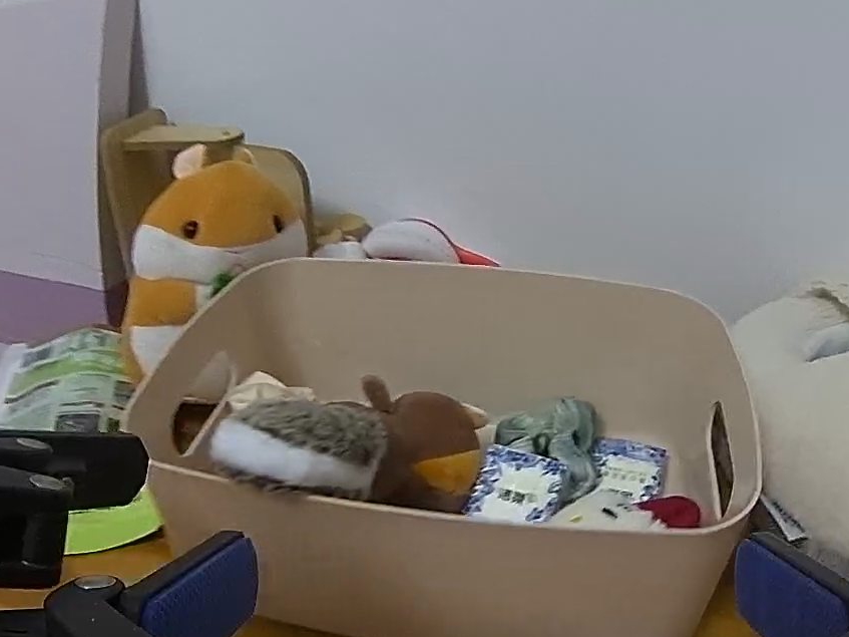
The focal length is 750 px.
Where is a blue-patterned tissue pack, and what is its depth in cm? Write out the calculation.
Location: (628, 466)
Edge pixels: (595, 464), (663, 478)
Span in pixels = √((663 - 595)² + (478 - 464)²) = 69 px
True span ≈ 4.3 cm
Depth = focal length × true span / span in pixels = 750 × 4.3 / 69 = 46.7 cm
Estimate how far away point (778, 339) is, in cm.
45.5
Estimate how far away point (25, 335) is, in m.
0.706
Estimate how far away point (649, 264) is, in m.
0.591
